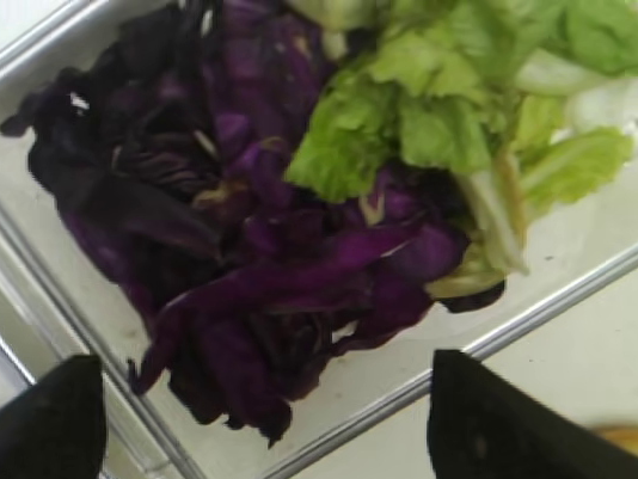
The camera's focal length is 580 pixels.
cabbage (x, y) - (249,274)
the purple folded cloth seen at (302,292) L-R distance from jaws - not in frame
